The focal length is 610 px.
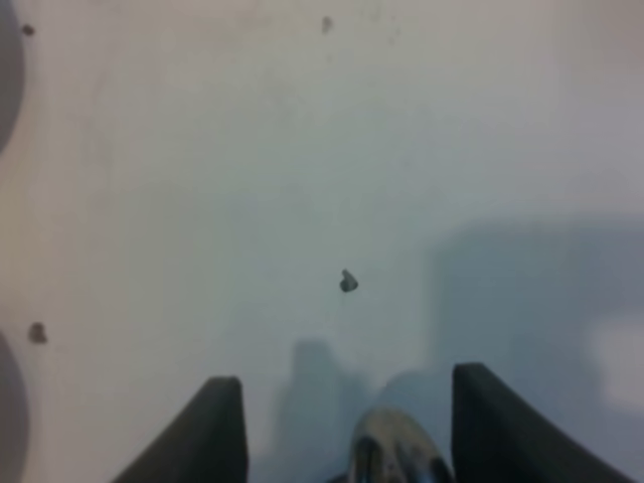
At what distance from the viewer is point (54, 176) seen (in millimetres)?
170

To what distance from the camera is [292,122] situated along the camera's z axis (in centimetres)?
19.0

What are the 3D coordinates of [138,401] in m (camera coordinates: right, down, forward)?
(-0.053, 0.045, 0.176)

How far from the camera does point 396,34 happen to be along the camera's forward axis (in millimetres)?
200

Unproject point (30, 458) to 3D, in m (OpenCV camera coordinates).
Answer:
(-0.079, 0.058, 0.168)

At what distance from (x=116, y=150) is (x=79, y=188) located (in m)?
0.015

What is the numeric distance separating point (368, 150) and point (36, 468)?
133 mm

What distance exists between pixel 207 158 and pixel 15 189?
0.171 ft

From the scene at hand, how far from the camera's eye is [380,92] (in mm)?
199

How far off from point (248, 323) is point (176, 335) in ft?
0.068

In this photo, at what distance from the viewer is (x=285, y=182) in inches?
7.44

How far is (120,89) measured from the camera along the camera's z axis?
0.576 ft

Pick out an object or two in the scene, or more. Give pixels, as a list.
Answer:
- shiny handle (392, 454)

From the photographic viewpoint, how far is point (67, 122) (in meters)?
0.171

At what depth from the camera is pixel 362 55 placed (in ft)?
0.647
